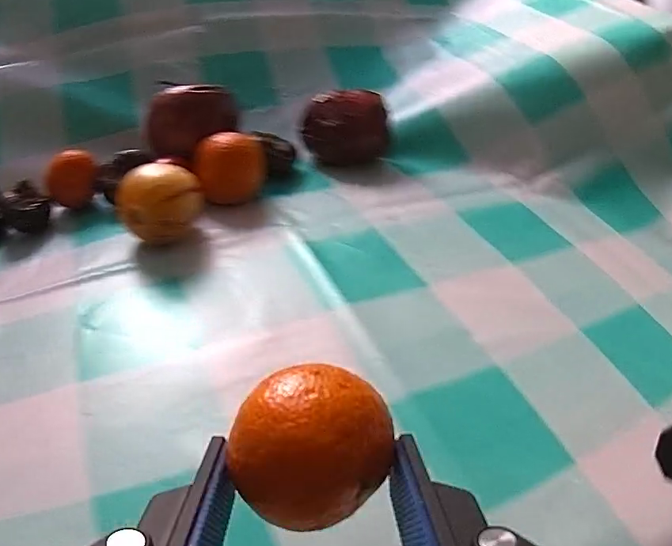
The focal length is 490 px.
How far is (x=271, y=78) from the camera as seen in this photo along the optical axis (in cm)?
38.2

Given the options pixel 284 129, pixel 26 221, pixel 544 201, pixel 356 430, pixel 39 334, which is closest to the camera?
pixel 356 430

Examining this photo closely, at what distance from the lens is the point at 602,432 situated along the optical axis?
0.562 feet

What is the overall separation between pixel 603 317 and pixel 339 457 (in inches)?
7.68

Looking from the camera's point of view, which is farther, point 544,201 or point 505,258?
point 544,201

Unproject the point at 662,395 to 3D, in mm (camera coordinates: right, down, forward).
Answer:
(155, 52, 187)

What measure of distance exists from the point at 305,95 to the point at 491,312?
25.4 cm

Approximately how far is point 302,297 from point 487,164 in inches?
8.00

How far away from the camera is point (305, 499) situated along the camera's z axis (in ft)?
0.307

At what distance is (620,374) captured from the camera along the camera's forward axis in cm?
19.7

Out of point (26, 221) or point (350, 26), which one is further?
point (350, 26)

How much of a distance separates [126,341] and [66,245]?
104 millimetres

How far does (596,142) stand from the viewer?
33.6cm

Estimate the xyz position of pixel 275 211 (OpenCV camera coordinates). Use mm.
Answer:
(-36, -38, 294)

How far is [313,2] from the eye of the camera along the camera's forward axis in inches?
16.09

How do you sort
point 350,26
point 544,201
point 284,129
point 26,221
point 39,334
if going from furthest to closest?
1. point 350,26
2. point 284,129
3. point 544,201
4. point 26,221
5. point 39,334

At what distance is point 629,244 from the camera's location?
0.956 ft

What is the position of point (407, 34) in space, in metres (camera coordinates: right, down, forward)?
(0.071, -0.238, 0.440)

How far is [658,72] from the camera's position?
0.324 meters

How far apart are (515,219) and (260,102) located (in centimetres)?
21.7

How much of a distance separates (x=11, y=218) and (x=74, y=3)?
210mm

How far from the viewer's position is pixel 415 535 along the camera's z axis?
83 millimetres
